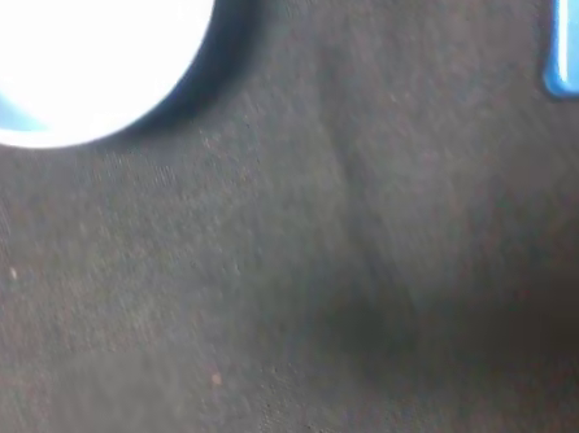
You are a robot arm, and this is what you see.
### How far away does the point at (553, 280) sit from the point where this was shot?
About 33.7 cm

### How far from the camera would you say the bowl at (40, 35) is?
About 30.5 cm

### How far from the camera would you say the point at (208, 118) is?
About 31.5 cm

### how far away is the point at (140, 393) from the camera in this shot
About 32.3 cm

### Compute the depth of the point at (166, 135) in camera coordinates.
About 31.4 cm

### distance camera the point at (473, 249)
About 33.2 cm

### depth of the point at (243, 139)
About 31.7 cm

